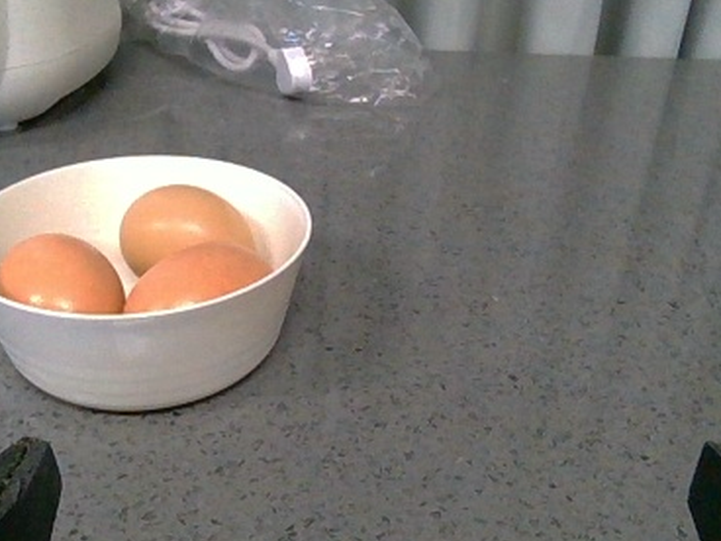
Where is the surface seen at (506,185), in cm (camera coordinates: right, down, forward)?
(7.7, -4.5, 42.5)

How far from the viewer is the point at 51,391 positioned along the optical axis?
24.0 centimetres

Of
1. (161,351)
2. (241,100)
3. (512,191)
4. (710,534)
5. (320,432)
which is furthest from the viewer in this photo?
(241,100)

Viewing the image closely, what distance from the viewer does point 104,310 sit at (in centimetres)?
24.1

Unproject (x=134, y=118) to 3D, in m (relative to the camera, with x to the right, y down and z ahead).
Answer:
(-0.143, -0.096, 0.483)

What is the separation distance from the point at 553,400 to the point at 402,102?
311 millimetres

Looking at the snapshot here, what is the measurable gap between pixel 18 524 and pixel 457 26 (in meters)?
0.647

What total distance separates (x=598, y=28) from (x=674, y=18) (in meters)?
0.060

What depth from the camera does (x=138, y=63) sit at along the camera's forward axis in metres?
0.583

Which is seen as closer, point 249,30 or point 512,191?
point 512,191

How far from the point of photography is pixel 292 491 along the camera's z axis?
0.734 ft

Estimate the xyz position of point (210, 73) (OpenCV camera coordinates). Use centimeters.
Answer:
(-11.0, -14.4, 56.7)

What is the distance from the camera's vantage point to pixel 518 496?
0.749 feet

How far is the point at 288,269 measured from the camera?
24.4 cm

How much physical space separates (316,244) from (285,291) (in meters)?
0.105

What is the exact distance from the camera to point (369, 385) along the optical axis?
10.52 inches

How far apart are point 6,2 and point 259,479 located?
308 millimetres

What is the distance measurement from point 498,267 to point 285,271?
133 mm

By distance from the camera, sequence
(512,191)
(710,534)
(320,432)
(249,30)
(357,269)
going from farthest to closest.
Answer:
(249,30), (512,191), (357,269), (320,432), (710,534)

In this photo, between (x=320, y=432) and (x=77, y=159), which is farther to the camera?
(x=77, y=159)

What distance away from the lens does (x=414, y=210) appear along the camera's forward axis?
39.2 cm

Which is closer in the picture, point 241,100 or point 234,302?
point 234,302

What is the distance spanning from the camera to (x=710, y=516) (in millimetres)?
100
